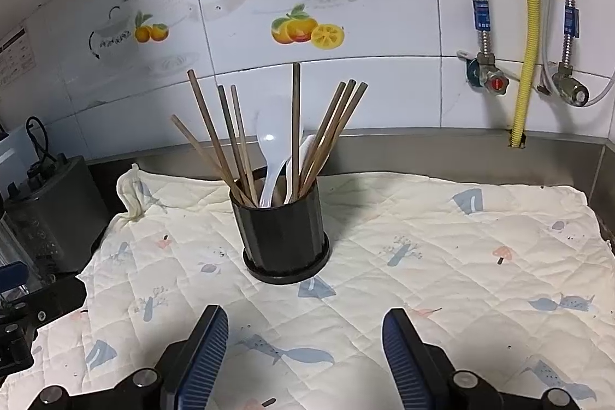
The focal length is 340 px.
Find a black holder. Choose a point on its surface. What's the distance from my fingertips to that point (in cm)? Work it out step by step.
Where the fingertips would meet: at (305, 314), depth ≈ 12.9 cm
Black holder: at (284, 238), depth ≈ 37.1 cm
Forward = object depth − fingertip depth = 37.1 − 12.9 = 24.2 cm
Right of the fingertips ≈ -2.1 cm
Down from the fingertips ≈ -1.9 cm
Total distance = √(forward² + right² + down²) = √(24.2² + (-2.1)² + (-1.9)²) = 24.4 cm
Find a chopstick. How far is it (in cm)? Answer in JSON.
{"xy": [245, 158], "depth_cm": 40.8}
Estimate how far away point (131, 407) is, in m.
0.07
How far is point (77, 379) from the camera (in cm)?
30.6
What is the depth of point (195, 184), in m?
0.55
